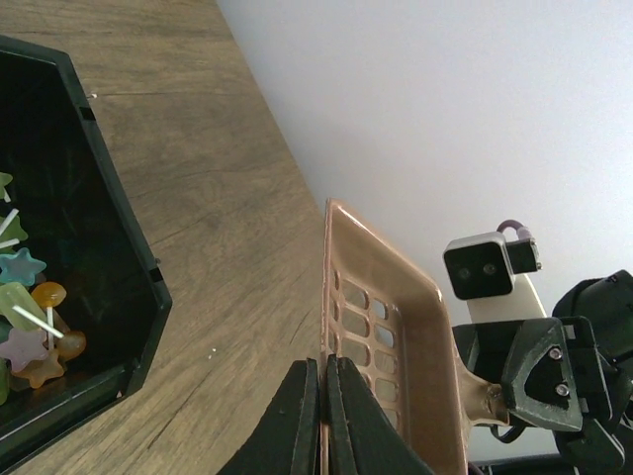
Kindly provide the distance between the black bin near (89,277) and the candies near (25,317). Roughly is fine. Answer in a sentence.
In the real scene, the black bin near (89,277) and the candies near (25,317) are separated by 3 cm, point to point.

What's the distance to the candies near (25,317) from the camera position? Roughly is fine. Answer in a sentence.
The distance from the camera to the candies near (25,317) comes out to 19 cm.

How far would I have to move to get from the spot at pixel (587,239) to the spot at pixel (322,103) in a straight line? Roughly is fine. Answer in a sentence.
The estimated distance from the spot at pixel (322,103) to the spot at pixel (587,239) is 44 cm.

What distance is the black bin near (89,277) from the camera at? Roughly is fine. Answer in a sentence.
From where the picture was taken, the black bin near (89,277) is about 21 cm away.

Q: distance between the spot at pixel (523,47) and the spot at pixel (589,370)? Roughly is fine. Answer in a sentence.
The estimated distance from the spot at pixel (589,370) to the spot at pixel (523,47) is 43 cm.

